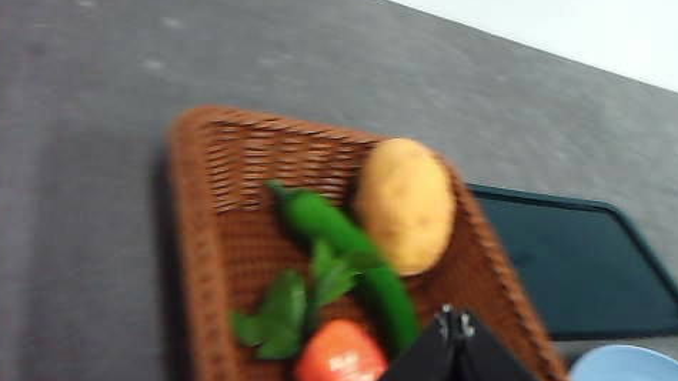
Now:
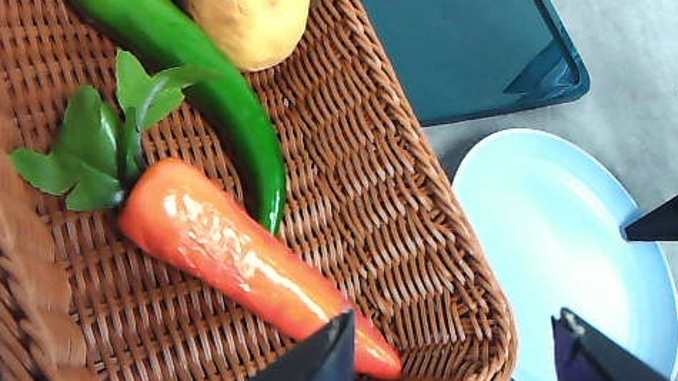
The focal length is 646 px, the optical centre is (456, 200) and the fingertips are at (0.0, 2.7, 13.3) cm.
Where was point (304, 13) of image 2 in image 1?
[446, 233]
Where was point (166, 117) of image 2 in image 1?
[339, 299]
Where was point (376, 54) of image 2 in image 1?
[500, 263]
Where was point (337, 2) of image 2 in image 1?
[472, 226]
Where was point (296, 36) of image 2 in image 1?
[439, 249]
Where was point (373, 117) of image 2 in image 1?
[497, 310]
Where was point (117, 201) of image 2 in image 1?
[294, 353]
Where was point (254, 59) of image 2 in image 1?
[407, 264]
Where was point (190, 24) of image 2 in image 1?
[362, 236]
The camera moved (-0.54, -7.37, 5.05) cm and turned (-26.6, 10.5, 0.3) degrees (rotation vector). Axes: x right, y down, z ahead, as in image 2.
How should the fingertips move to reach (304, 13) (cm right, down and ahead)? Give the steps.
Same point in image 1: (446, 233)
Lens distortion: small
Without the rotation = (446, 233) rotated by (26.6, -10.5, -0.3) degrees = (316, -87)
Disparity in y = -87 − 13 = -100 px
Pixels from centre = -87 − 200 = -287 px
Depth = (focal length × move down − pixels from centre × move ahead) / disparity = (646 × (-7.37) − (-287) × 5.05) / (-100) = (-4761.02 − (-1449.35)) / (-100) = -3311.67 / (-100) = 33.1 cm
Right of the camera = (x − centre x) × depth / focal length = (304 − 456) × 33.1 / 646 = -7.8 cm
Down from the camera = (y − centre y) × depth / focal length = (13 − 200) × 33.1 / 646 = -9.6 cm
From the fingertips = (right, down, depth) − fingertips = (-7.8, -9.6, 33.1) − (0.0, 2.7, 13.3) = (-7.8, -12.3, 19.8) cm
Would closing now pinch that exact spot? no
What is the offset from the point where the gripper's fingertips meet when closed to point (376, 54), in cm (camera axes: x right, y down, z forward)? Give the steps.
Same point in image 1: (500, 263)
Lens distortion: small
Without the rotation = (500, 263) rotated by (26.6, -10.5, -0.3) degrees = (377, -50)
Disparity in y = -50 − 54 = -104 px
Pixels from centre = -50 − 200 = -250 px
Depth = (focal length × move down − pixels from centre × move ahead) / disparity = (646 × (-7.37) − (-250) × 5.05) / (-104) = (-4761.02 − (-1262.5)) / (-104) = -3498.52 / (-104) = 33.6 cm
Right of the camera = (x − centre x) × depth / focal length = (376 − 456) × 33.6 / 646 = -4.2 cm
Down from the camera = (y − centre y) × depth / focal length = (54 − 200) × 33.6 / 646 = -7.6 cm
From the fingertips = (right, down, depth) − fingertips = (-4.2, -7.6, 33.6) − (0.0, 2.7, 13.3) = (-4.2, -10.3, 20.3) cm
Would closing now pinch that exact spot? no
